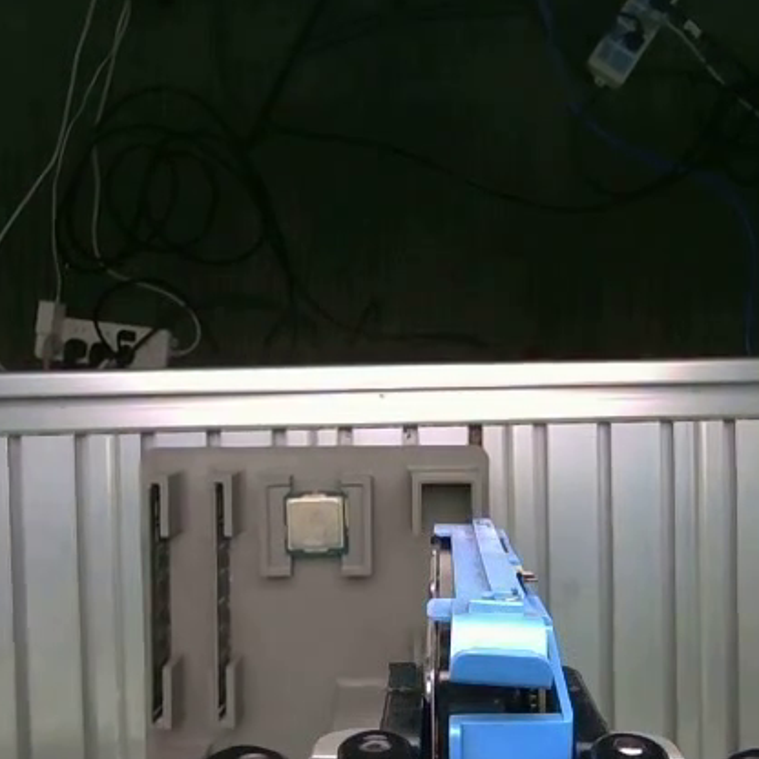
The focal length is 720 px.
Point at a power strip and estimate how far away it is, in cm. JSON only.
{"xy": [77, 345], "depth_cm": 124.5}
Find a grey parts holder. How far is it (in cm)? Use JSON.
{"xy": [287, 555], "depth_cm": 42.3}
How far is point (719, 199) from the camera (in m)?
1.312
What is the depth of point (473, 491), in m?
0.407
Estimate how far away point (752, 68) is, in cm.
130.5
